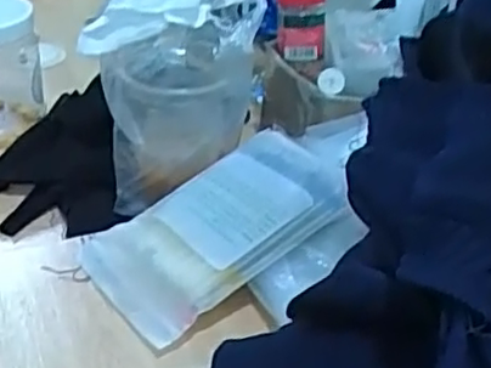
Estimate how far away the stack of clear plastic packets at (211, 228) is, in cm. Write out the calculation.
Edge pixels: (114, 306), (311, 152)
True size ~ 17.1 cm
Size in the image = sqrt((311 - 114)**2 + (306 - 152)**2) = 250 px
Focal length ~ 790 px
Depth = focal length * true size / size in the image = 790 * 17.1 / 250 = 54.0 cm
